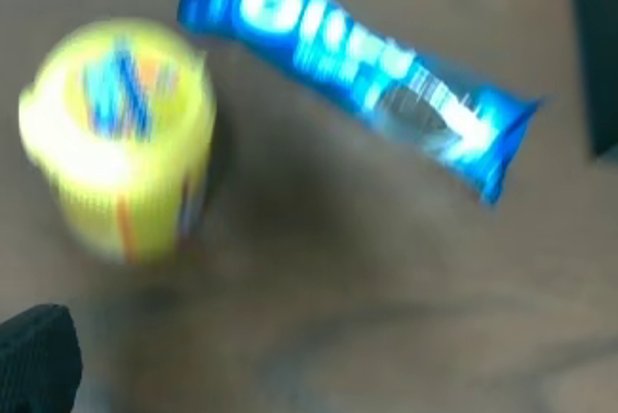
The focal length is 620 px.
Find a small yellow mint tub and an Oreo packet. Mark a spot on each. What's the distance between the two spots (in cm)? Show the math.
Small yellow mint tub: at (118, 98), depth ≈ 18.9 cm
Oreo packet: at (250, 2), depth ≈ 29.0 cm
Difference in the image plane ≈ 5.3 cm
Depth difference = 29.0 - 18.9 = 10.1 cm
Distance = sqrt(difference in the image plane^2 + depth difference^2) = sqrt(5.3^2 + 10.1^2) = 11.4 cm
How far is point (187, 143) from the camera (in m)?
0.192
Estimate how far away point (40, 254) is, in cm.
24.8
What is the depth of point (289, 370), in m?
0.252
